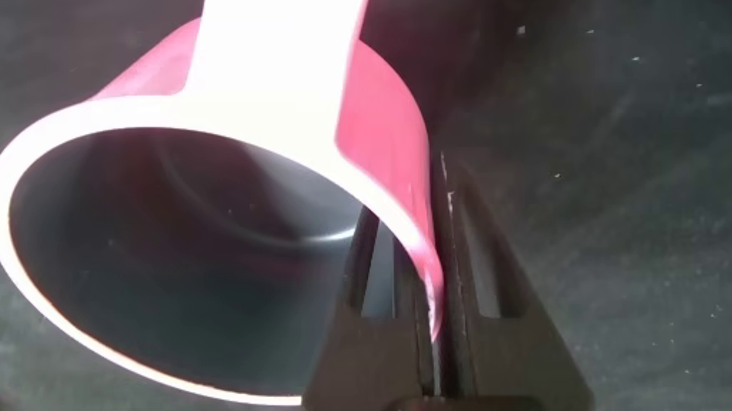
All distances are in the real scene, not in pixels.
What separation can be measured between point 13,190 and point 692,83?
150mm

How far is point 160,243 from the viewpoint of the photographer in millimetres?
114

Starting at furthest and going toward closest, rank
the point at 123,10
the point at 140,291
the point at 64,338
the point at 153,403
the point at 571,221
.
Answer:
the point at 153,403
the point at 64,338
the point at 571,221
the point at 123,10
the point at 140,291

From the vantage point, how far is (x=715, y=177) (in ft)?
0.439

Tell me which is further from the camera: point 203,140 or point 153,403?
point 153,403

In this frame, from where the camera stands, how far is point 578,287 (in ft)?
0.568

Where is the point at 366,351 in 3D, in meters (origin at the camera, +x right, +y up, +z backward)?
(0.000, -0.020, -0.063)

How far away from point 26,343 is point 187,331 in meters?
0.226

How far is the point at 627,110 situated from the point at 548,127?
0.83 inches

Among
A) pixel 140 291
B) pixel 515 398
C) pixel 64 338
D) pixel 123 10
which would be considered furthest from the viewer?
pixel 64 338

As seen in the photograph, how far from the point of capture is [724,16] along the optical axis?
4.15 inches

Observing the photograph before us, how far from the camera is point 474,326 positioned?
6.4 centimetres

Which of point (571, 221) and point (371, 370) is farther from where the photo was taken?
point (571, 221)

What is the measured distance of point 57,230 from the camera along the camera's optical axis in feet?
0.289

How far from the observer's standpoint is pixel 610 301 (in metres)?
0.176

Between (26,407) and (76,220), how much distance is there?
32.9 cm

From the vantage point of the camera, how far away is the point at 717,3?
104 millimetres

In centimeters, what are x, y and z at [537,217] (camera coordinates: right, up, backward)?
(5.8, -0.4, -15.5)

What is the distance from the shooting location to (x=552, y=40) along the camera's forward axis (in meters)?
0.116

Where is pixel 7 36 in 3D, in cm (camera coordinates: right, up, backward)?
(-10.7, 5.1, -14.0)

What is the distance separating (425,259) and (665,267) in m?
0.133

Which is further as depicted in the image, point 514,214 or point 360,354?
point 514,214
